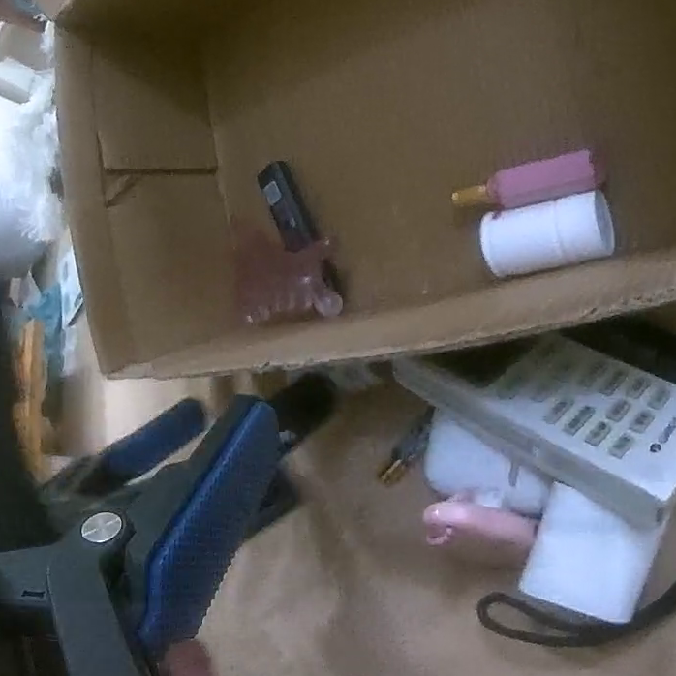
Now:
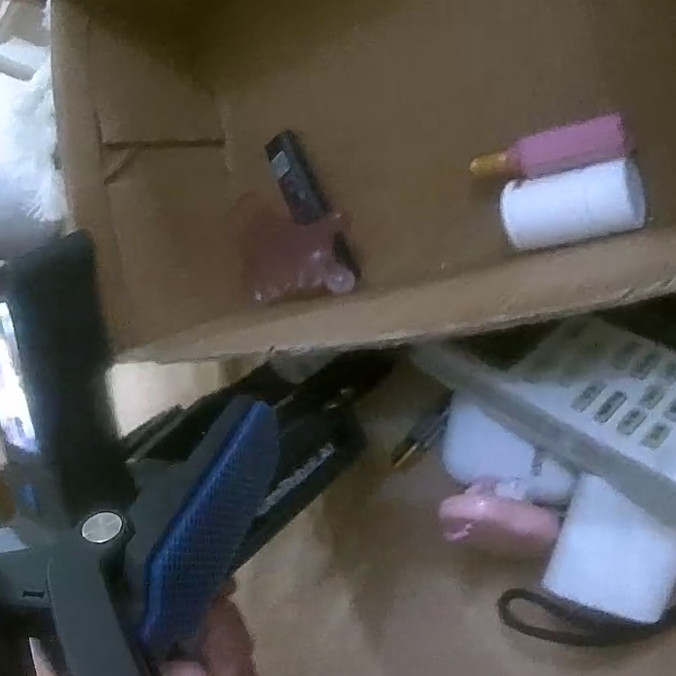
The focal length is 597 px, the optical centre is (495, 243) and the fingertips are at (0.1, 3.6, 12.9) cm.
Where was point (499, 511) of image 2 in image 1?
[479, 518]
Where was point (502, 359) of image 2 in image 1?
[479, 378]
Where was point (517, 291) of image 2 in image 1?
[493, 313]
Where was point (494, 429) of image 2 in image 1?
[473, 443]
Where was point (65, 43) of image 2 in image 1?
[68, 71]
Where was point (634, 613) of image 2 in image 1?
[607, 614]
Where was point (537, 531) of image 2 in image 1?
[514, 537]
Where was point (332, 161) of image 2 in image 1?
[321, 189]
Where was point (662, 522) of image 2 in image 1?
[631, 527]
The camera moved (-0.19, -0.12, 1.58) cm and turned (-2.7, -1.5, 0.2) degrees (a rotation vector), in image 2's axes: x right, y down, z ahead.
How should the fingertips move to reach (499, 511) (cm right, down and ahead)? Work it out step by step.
Same point in image 1: (479, 518)
Lens distortion: noticeable, but triangulation still works here
With the camera's turn undone = (479, 518) rotated by (2.7, 1.5, -0.2) degrees = (496, 485)
Parallax in y = 485 - 511 = -26 px
Pixels from centre = 485 - 243 = 242 px
Depth = (focal length * move down - pixels from centre * move ahead) / parallax = (597 * (-0.12) - 242 * 1.58) / (-26) = (-71.64 - 382.36) / (-26) = -454 / (-26) = 17.5 cm
Right of the camera: about 0.1 cm
Down from the camera: about 8.4 cm
From the fingertips = (right, down, depth) - fingertips = (0.1, 8.4, 17.5) - (0.1, 3.6, 12.9) = (0.0, 4.8, 4.6) cm
If I closed now, would that point be between the fingertips? no
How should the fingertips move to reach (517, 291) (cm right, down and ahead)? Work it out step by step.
Same point in image 1: (493, 313)
Lens distortion: small
With the camera's turn undone = (493, 313) rotated by (2.7, 1.5, -0.2) degrees = (509, 285)
Parallax in x = 509 - 517 = -8 px, too small to triangulate
Depth by eye: about 16.1 cm
Right of the camera = (x - centre x) * depth / focal length = (517 - 495) * 16.1 / 597 = 0.6 cm
Down from the camera = (y - centre y) * depth / focal length = (291 - 243) * 16.1 / 597 = 1.3 cm
From the fingertips = (right, down, depth) - fingertips = (0.6, 1.3, 16.1) - (0.1, 3.6, 12.9) = (0.5, -2.3, 3.2) cm
If I closed now, would that point be between the fingertips? no
